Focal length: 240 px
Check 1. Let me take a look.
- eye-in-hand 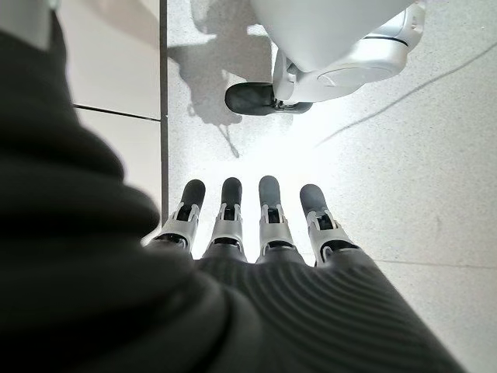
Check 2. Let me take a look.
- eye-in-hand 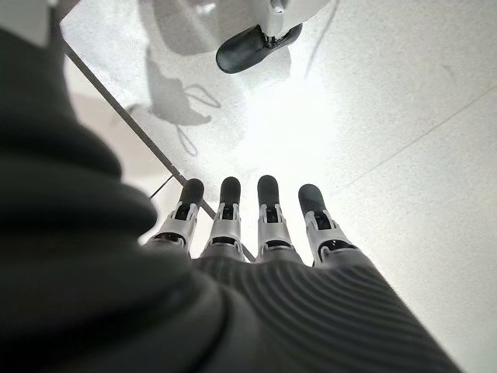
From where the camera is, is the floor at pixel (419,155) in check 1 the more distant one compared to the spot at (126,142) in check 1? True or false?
true
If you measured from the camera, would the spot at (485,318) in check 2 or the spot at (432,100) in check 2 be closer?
spot at (432,100) in check 2
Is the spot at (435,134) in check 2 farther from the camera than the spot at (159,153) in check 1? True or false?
true
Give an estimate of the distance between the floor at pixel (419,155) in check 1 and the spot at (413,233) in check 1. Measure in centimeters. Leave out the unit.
18.0
